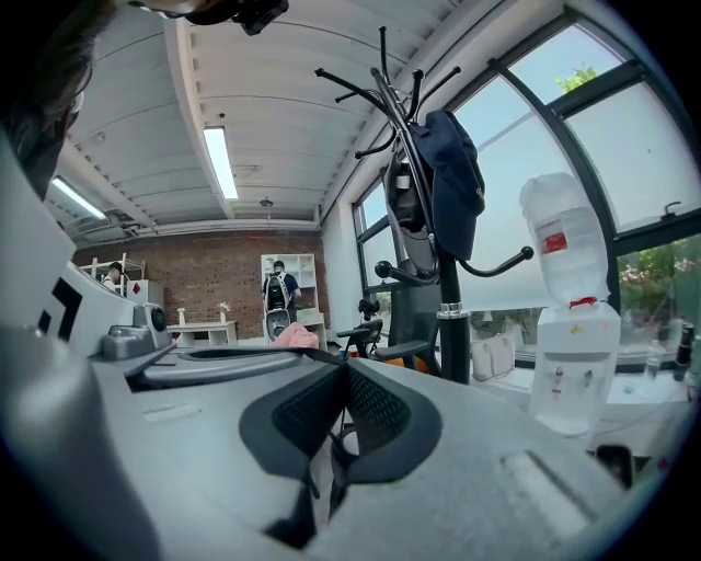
Operator: How far from the camera would you say the spot at (380, 157) is? Tell me briefly.
Robot: Roughly 171 cm.
Operator: does the spot at (386, 127) sit closer to the lens than the spot at (410, 199) does
Robot: no
Operator: What's farther from the viewpoint: the spot at (322, 230) or the spot at (410, 278)? Answer in a sentence.
Robot: The spot at (322, 230) sits farther back.
Operator: Can you measure the spot at (237, 195) to the spot at (322, 230)? Tell me briefly.
Robot: Approximately 185 cm.
Operator: distance from the spot at (410, 199) to the spot at (386, 127)? Tell me briefly.
Robot: Close to 174 cm.
Operator: Give me the direct distance from the spot at (380, 157) to the spot at (410, 278). Tell me briefly.
Robot: About 211 cm apart.
Operator: More than 90 cm between the camera and the spot at (237, 195)?
Robot: yes
